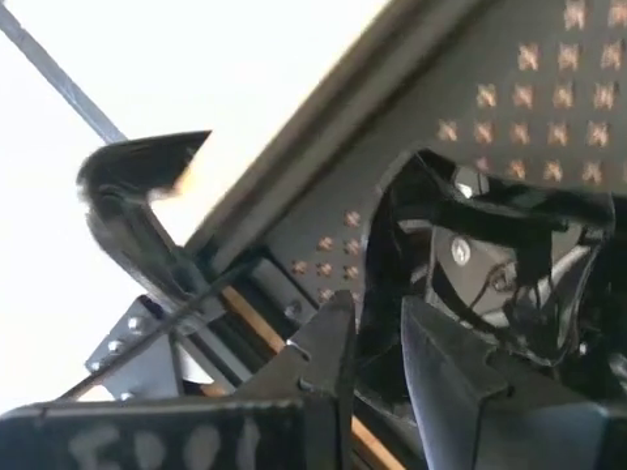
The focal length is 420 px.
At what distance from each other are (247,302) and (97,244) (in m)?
0.060

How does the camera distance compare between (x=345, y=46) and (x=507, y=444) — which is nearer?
(x=507, y=444)

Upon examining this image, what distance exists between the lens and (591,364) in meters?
0.125

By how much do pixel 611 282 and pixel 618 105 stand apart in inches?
2.11

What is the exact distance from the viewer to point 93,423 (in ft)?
0.119

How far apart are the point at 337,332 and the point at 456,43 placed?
101mm

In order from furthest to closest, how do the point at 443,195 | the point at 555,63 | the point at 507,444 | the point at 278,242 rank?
the point at 278,242
the point at 443,195
the point at 555,63
the point at 507,444

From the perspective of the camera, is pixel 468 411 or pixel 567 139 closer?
pixel 468 411

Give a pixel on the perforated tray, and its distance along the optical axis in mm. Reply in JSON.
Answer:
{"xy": [575, 118], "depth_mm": 124}

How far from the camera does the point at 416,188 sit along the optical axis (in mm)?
147

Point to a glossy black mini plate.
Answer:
(563, 294)

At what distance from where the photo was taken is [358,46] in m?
0.125

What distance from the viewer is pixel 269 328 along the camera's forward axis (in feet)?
0.594

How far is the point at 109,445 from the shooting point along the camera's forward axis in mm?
37

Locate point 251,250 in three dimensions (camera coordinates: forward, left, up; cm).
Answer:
(16.8, 2.4, -0.6)

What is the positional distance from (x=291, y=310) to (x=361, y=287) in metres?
0.032

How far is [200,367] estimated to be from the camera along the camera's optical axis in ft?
0.621

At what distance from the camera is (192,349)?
0.185m

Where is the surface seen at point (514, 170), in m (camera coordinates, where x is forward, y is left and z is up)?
(0.135, -0.066, 0.021)
